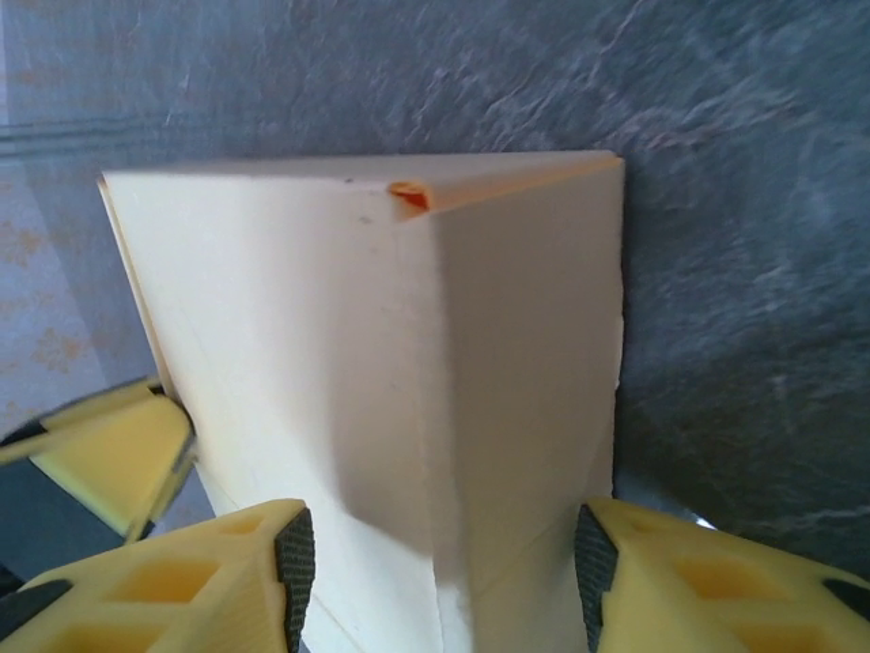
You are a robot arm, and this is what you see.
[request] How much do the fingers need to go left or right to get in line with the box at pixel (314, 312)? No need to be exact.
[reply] left 2 cm
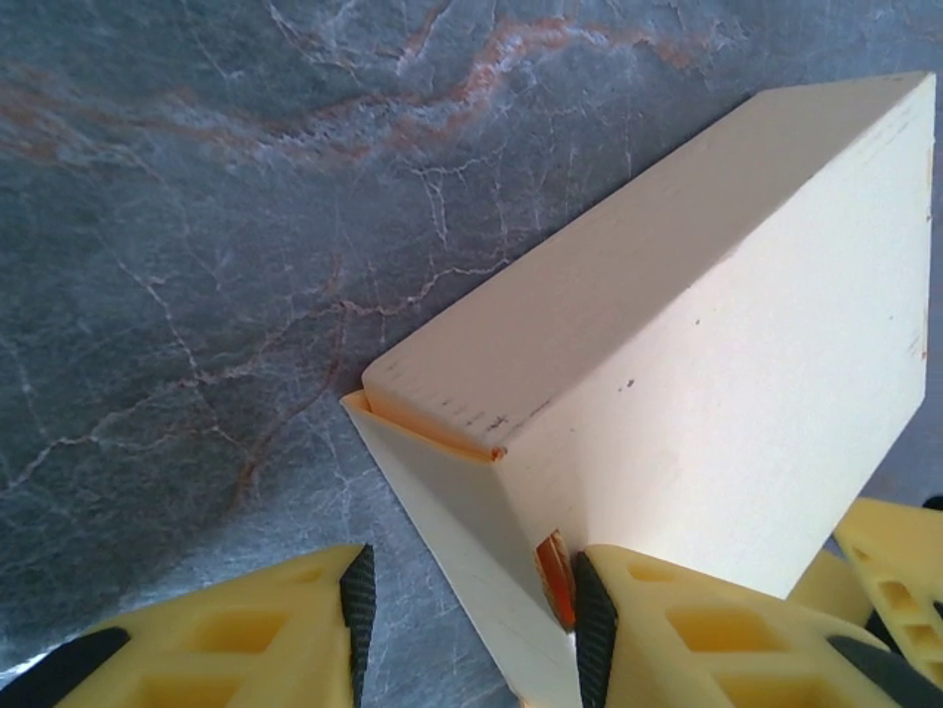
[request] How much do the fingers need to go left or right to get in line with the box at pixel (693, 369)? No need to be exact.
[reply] right 4 cm
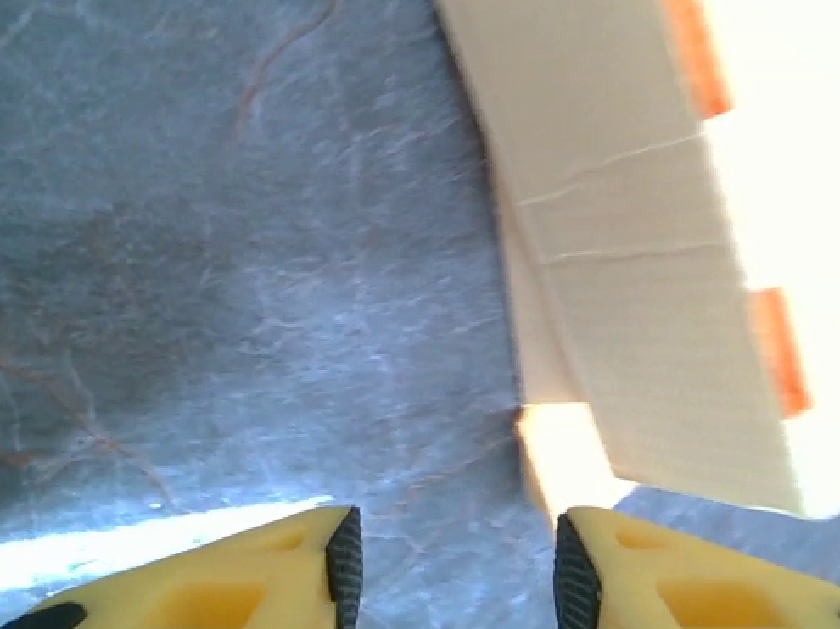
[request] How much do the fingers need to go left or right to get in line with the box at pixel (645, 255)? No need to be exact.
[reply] right 3 cm
